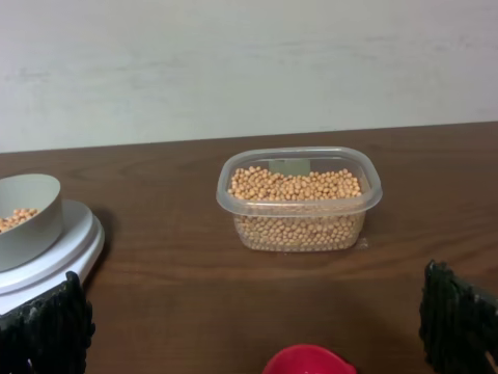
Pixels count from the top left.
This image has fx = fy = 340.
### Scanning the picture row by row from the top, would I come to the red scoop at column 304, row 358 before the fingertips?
no

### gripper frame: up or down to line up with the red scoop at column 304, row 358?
down

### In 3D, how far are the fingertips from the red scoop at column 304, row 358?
about 15.0 cm

